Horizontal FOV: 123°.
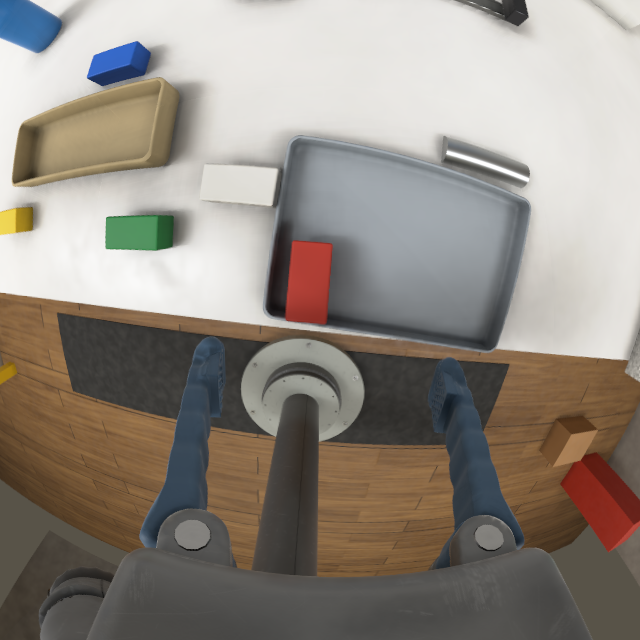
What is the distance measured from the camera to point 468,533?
58mm

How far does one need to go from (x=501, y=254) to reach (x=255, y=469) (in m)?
1.591

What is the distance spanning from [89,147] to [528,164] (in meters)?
0.445

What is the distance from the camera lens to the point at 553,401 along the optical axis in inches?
53.11

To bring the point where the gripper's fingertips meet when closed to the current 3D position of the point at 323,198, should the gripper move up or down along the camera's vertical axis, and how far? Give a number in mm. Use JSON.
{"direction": "up", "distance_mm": 130}

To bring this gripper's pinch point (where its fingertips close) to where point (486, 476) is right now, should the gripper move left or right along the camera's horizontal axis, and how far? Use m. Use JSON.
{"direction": "right", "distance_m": 0.051}

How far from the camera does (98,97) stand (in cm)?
16.8

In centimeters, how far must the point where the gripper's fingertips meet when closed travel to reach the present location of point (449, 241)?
16.1

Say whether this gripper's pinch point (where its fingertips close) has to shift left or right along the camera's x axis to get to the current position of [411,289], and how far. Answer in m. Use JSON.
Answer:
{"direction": "right", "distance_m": 0.074}

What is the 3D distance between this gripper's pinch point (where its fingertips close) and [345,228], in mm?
125

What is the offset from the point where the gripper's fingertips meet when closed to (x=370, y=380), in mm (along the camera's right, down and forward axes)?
(215, 234, 1099)

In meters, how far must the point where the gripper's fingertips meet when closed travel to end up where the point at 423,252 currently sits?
0.140

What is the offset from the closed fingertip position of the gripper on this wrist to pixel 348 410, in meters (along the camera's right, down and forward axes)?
(0.120, 0.372, 1.104)

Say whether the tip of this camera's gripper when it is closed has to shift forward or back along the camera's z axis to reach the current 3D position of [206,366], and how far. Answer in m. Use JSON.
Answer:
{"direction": "back", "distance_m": 0.036}

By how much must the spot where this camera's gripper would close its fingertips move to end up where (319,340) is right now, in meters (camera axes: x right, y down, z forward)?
(-0.008, 0.051, 1.012)

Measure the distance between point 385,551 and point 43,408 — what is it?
2.756 m

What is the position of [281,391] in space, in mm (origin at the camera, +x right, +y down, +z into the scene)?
(-152, 281, 1142)

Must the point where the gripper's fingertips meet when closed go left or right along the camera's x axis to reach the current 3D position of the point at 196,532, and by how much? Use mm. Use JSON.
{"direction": "left", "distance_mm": 36}

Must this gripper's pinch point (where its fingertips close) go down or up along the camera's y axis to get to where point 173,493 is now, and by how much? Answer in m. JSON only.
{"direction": "down", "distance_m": 0.018}

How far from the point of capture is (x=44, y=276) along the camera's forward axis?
0.817 feet
